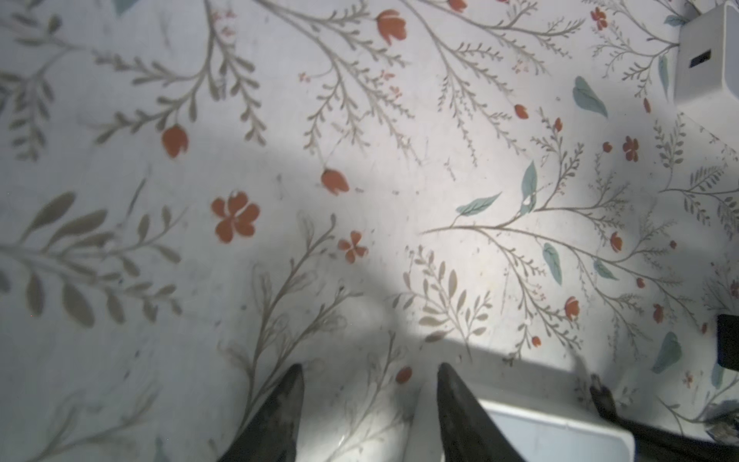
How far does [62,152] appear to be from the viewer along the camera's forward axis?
81mm

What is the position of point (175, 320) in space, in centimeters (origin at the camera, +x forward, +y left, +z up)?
(8.8, 6.6, -2.8)

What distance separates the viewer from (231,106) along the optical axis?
97 millimetres

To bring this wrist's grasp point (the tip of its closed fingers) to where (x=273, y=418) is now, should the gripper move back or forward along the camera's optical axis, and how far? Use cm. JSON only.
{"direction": "back", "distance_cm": 2.5}

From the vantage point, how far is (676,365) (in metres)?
0.17

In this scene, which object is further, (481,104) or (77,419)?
(481,104)

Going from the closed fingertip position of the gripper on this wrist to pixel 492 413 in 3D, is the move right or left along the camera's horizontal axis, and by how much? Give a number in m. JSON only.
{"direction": "right", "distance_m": 0.047}

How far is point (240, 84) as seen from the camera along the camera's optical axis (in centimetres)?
9.8

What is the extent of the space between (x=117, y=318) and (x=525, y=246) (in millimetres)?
172

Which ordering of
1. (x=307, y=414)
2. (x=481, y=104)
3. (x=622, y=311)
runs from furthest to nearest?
(x=622, y=311)
(x=481, y=104)
(x=307, y=414)

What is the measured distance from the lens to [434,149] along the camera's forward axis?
123 millimetres

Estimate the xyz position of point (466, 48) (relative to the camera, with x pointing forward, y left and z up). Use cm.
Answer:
(13.2, -4.9, 8.7)

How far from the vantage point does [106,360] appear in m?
0.08

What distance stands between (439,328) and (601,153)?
5.76 inches

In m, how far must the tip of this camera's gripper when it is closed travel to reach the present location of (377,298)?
0.03

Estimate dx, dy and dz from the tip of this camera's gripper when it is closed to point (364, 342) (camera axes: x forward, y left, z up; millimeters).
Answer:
(13, 1, 8)

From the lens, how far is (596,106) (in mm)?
161

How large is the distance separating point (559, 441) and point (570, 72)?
18.2 cm

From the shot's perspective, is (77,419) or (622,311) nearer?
(77,419)

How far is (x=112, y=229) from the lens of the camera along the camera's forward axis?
8.4cm

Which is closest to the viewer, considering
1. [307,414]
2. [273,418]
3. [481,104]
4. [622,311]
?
[273,418]

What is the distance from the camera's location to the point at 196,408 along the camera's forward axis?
0.09 m

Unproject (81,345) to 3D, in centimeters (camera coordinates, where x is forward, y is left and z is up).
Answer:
(8.0, 8.9, -3.3)

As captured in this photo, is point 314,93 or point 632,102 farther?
point 632,102

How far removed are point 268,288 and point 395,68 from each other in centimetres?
10.5

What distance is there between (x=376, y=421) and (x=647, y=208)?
209 mm
